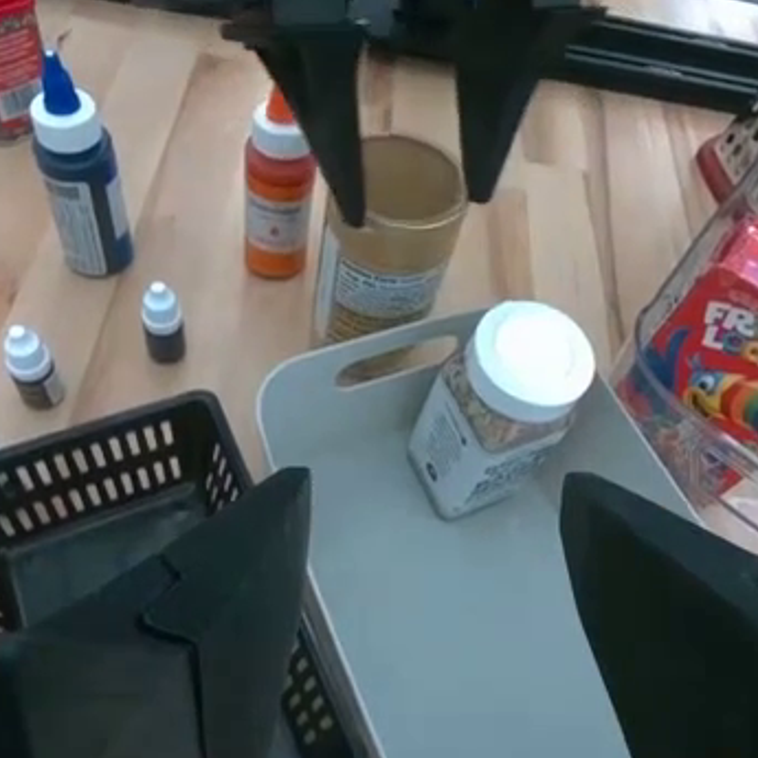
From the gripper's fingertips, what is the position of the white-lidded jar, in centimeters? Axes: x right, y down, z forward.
2.9, -0.7, 14.5
